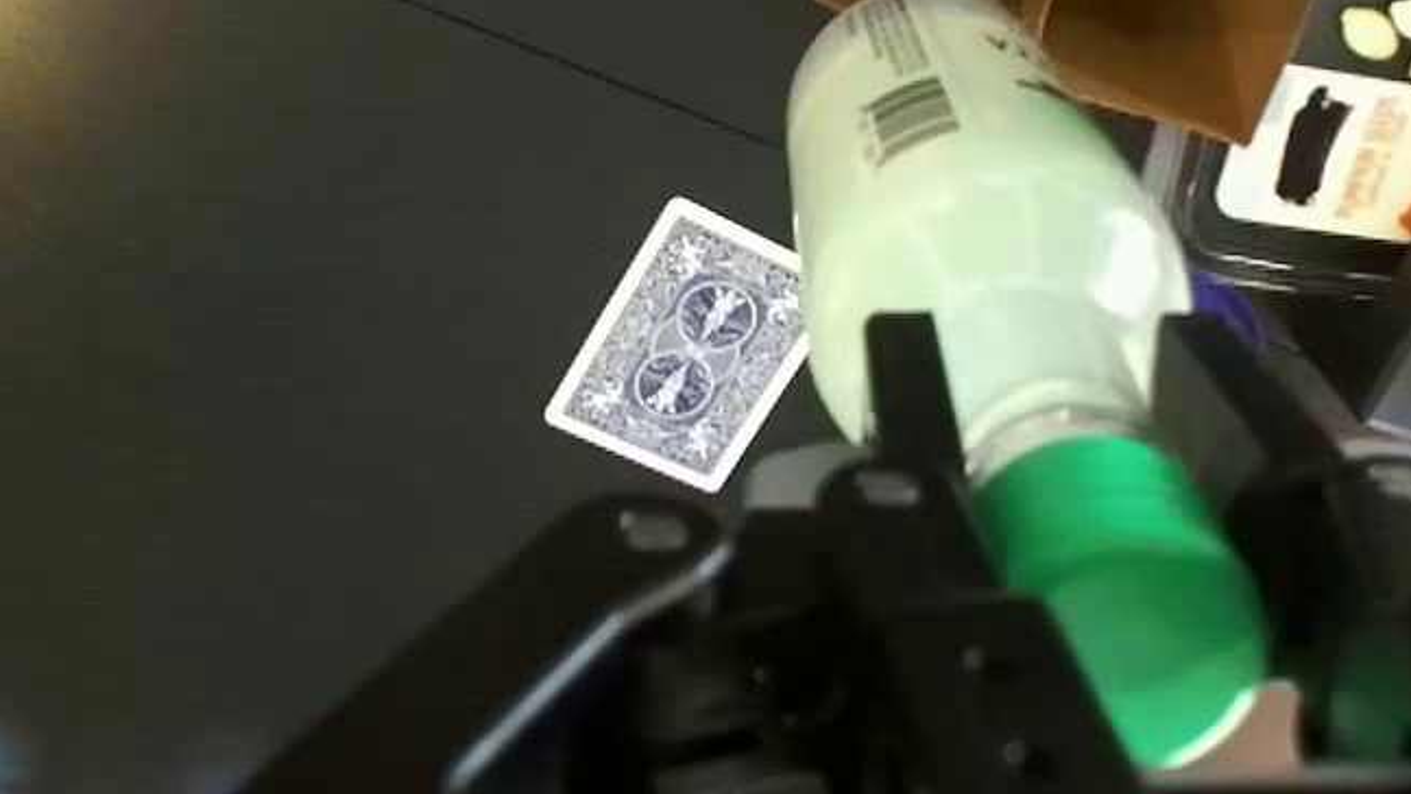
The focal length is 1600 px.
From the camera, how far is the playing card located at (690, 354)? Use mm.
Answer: 504 mm
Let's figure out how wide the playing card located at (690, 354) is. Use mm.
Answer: 63 mm
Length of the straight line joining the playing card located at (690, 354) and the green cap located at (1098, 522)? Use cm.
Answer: 37.4 cm
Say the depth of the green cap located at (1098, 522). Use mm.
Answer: 134 mm
